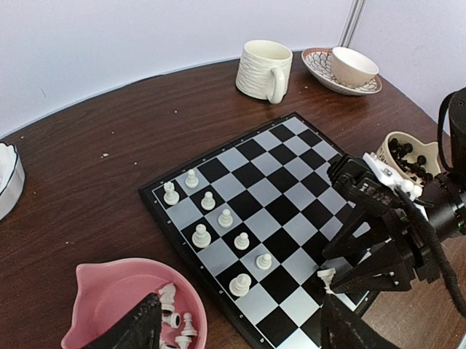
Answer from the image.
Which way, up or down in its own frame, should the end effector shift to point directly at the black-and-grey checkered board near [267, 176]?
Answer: down
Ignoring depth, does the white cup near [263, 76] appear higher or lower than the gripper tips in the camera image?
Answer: higher
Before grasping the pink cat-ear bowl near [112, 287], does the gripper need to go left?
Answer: yes
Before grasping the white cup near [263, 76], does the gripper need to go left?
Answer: no
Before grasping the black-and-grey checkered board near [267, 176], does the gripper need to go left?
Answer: no
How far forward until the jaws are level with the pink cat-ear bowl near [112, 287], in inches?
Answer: 3.4in
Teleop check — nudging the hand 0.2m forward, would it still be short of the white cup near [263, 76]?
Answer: yes
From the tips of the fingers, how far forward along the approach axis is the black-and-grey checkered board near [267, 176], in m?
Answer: 0.226m
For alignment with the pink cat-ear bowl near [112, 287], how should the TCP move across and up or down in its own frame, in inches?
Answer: 5.3in to the left; 4.0in down
